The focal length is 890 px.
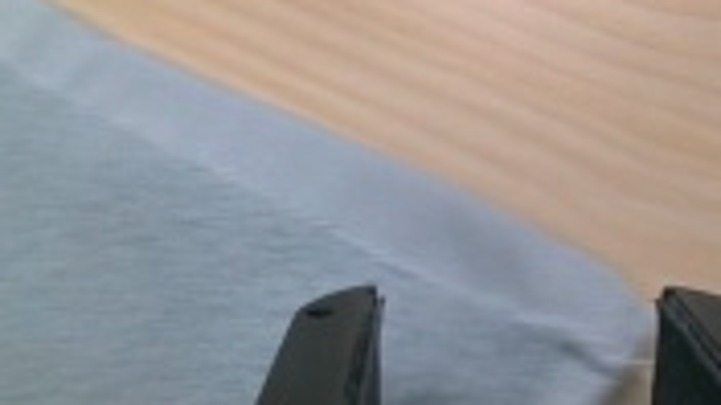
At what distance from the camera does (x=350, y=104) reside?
15.7 cm

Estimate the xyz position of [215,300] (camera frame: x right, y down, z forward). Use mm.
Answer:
(-22, 16, 141)

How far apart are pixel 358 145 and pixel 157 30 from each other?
0.052 m

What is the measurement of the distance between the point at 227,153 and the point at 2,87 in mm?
52

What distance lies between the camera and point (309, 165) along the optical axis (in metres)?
0.152

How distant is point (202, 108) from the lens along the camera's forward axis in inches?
6.47

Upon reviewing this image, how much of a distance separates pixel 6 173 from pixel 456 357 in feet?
0.296

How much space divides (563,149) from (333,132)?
0.039 m

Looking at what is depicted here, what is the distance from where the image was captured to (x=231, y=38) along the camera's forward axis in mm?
173

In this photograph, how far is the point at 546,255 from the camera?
0.131m

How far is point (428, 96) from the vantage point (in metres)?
0.155

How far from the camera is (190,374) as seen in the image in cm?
13.1

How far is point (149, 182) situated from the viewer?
0.516 feet

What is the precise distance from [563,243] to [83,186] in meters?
0.083

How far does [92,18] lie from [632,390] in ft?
0.417

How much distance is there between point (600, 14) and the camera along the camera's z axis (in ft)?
0.513

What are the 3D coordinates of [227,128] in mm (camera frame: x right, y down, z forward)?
(-23, -12, 160)

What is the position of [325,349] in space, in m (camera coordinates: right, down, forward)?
(-0.003, 0.014, 0.086)
